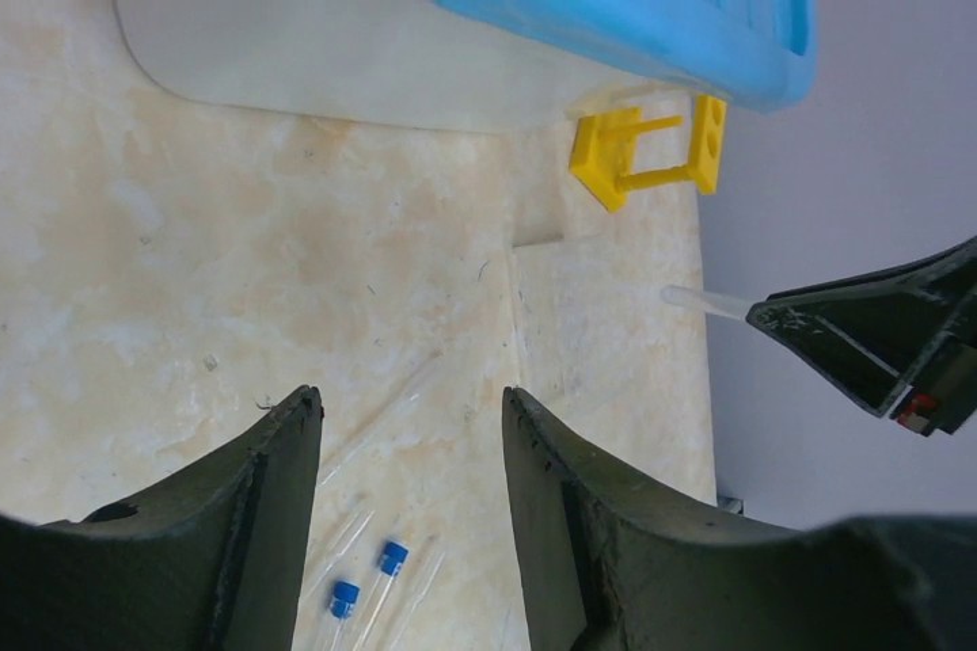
[INFO] fingertip distance (the blue cap at (348, 590)): 0.22 m
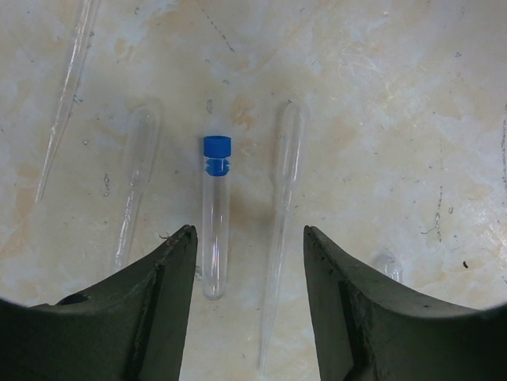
[INFO] fingertip distance (the blue lid at (217, 143)): 0.04 m
